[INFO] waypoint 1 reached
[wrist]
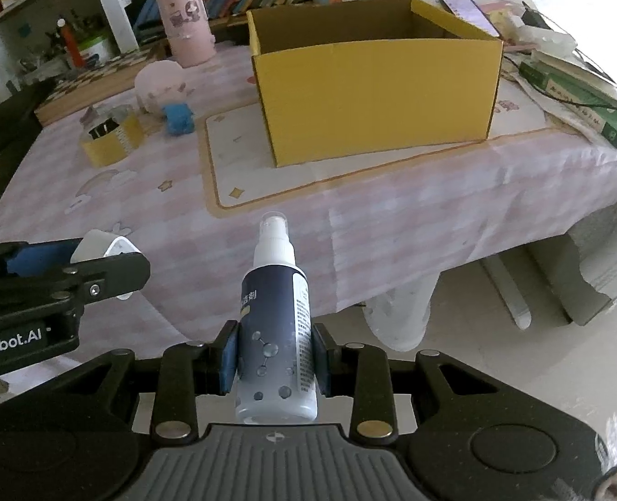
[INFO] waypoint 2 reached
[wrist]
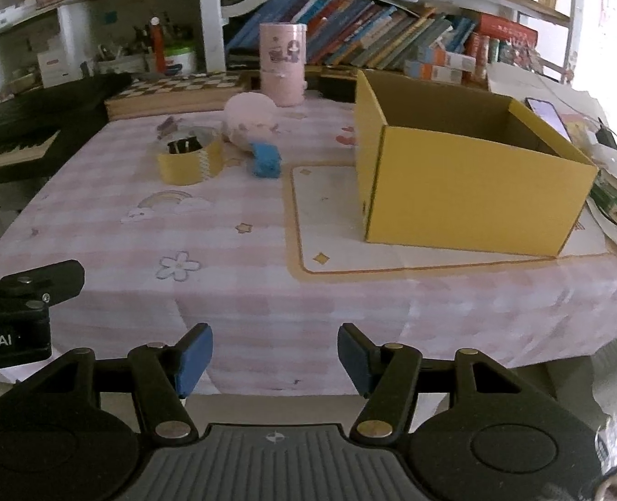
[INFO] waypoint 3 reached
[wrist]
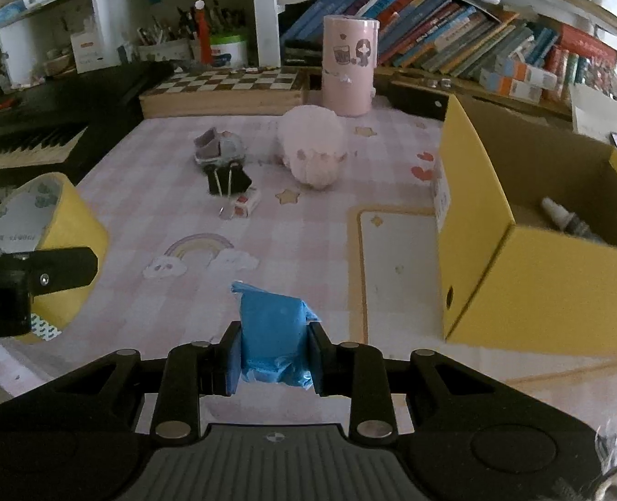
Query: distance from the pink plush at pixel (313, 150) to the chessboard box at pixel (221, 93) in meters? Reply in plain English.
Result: Somewhere around 0.262 m.
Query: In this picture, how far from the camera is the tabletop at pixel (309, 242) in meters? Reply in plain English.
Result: I'd say 0.312 m.
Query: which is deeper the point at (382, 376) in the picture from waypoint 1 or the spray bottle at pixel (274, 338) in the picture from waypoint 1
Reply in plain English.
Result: I think the spray bottle at pixel (274, 338) in the picture from waypoint 1.
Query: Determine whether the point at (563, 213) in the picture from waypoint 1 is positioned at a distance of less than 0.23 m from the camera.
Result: No
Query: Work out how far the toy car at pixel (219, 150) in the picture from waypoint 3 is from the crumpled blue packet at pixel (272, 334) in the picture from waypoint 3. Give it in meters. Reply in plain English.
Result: roughly 0.304 m
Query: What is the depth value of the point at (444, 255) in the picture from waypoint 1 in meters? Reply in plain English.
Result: 0.403 m, roughly.
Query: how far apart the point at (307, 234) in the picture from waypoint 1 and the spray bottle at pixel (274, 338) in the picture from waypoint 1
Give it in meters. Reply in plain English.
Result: The distance is about 0.191 m.
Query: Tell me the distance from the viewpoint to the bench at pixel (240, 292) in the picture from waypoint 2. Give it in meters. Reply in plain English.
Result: Roughly 0.270 m from the viewpoint.
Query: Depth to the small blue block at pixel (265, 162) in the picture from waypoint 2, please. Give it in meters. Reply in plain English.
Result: Depth: 0.388 m.
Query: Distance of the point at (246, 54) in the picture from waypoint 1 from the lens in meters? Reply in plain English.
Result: Somewhere near 0.560 m.
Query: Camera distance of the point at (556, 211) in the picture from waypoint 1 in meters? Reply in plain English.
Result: 0.405 m.
